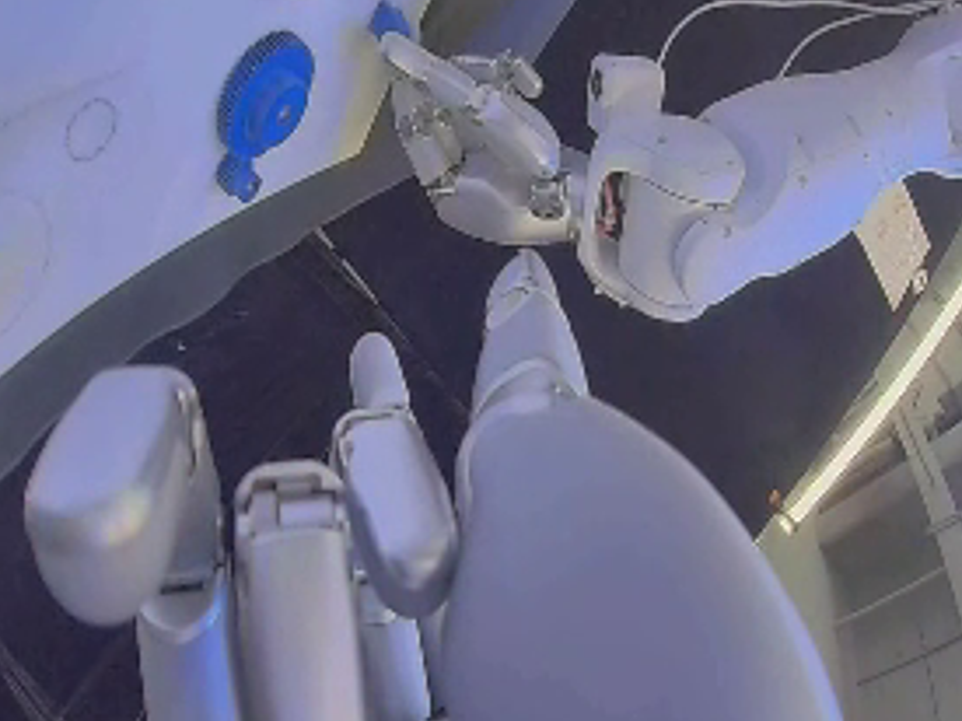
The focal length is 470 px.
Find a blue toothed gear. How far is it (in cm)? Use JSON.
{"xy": [267, 92], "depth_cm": 19.2}
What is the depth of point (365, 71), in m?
0.291
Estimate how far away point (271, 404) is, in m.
0.796
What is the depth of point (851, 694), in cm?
227.9
